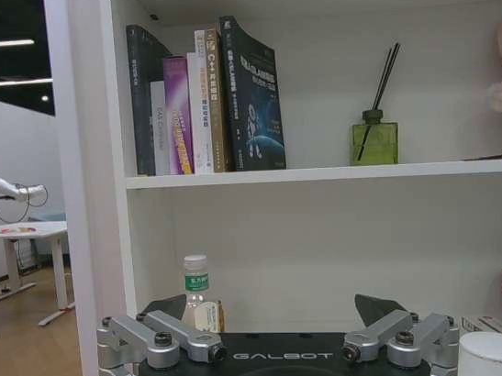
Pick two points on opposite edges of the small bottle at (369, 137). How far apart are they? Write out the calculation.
Real span ≈ 8.9 cm
Endpoints: (352, 137), (396, 137)
Span in the image = 396 − 352 = 44 px
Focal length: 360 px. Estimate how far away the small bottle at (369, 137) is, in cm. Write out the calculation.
Distance = focal length × real span ÷ span in the image = 360 × 8.9 ÷ 44 = 72.8 cm
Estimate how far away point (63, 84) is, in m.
0.820
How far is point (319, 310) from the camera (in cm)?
83.2
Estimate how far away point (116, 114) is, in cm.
57.0
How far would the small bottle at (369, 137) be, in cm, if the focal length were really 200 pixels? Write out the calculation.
Distance = focal length × real span ÷ span in the image = 200 × 8.9 ÷ 44 = 40.5 cm
